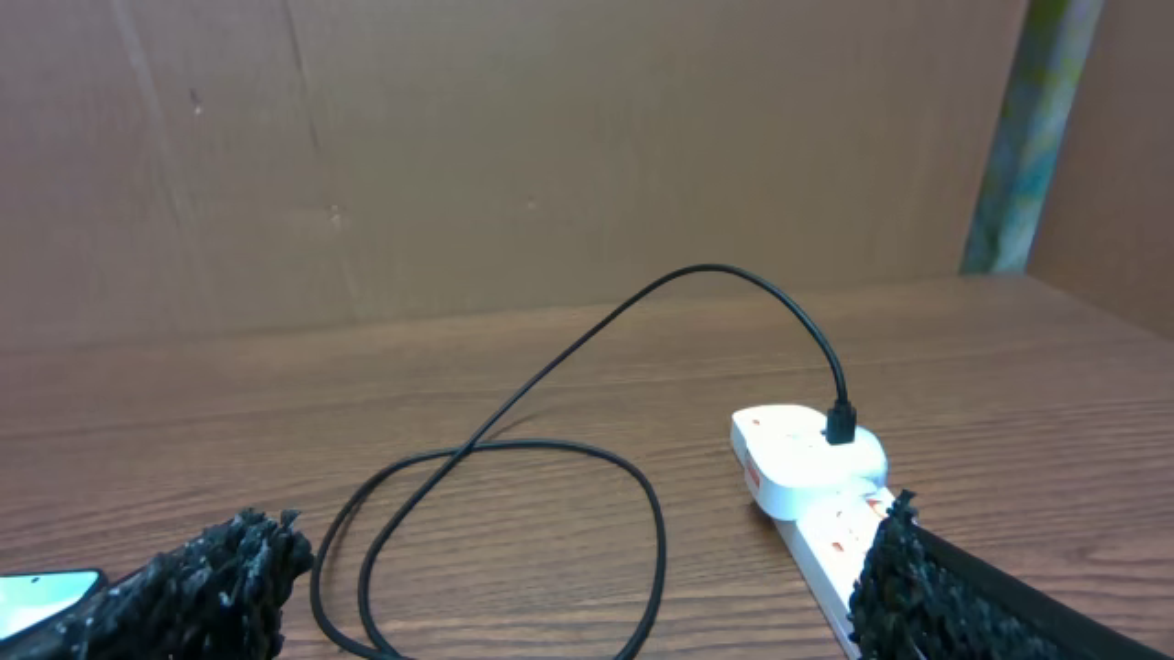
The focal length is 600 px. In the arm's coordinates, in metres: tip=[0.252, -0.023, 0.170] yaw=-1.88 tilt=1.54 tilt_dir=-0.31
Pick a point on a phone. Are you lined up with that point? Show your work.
Phone: at (39, 594)
Where the gripper would land if lowered vertically: below the image
Offset right in the image ≈ -0.296 m
Offset up in the image ≈ 0.145 m
Image right, in the arm's axes = (cos(yaw), sin(yaw)) = (cos(-1.88), sin(-1.88)) = (-0.304, -0.953)
Image up, in the arm's axes = (-sin(yaw), cos(yaw)) = (0.953, -0.304)
Move = offset right * image right + offset up * image up = -0.296 * (-0.304, -0.953) + 0.145 * (0.953, -0.304) = (0.228, 0.238) m
Target = tip + move = (0.252, -0.023) + (0.228, 0.238) = (0.480, 0.215) m
Length of the move = sqrt(0.228^2 + 0.238^2) = 0.330 m
Lined up (within 0.02 m)? 0.330 >= 0.02, so no
